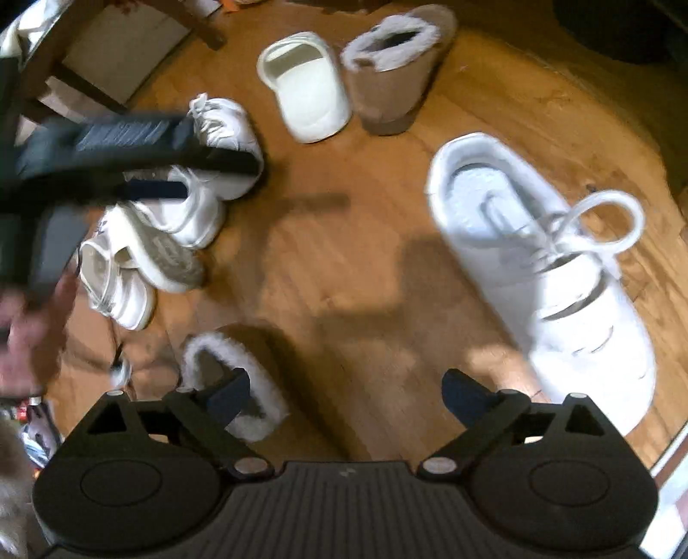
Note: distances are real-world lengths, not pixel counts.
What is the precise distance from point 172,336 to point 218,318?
8.7cm

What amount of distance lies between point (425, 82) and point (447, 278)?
8.07 inches

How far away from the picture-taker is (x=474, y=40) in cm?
30.7

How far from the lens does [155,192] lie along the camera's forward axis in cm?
20.4

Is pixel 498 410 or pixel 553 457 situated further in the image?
pixel 498 410

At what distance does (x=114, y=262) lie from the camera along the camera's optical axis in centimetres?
37.0

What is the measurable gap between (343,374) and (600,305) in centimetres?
21.4

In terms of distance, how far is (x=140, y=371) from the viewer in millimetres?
390

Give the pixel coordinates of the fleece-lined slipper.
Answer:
(264, 391)

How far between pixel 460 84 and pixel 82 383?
804 millimetres

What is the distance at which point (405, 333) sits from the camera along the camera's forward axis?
269 mm

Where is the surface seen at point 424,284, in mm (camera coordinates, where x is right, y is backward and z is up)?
(68, -272, 9)

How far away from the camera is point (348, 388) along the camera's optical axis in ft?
0.910

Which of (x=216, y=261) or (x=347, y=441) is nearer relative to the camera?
(x=347, y=441)

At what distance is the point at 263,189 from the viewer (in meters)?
0.369

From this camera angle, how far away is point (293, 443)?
277 mm

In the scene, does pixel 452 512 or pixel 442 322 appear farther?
pixel 442 322

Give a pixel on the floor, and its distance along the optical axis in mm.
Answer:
(345, 258), 307 mm

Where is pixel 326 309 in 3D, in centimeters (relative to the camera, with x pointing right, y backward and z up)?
(-1.8, -30.2, -1.3)
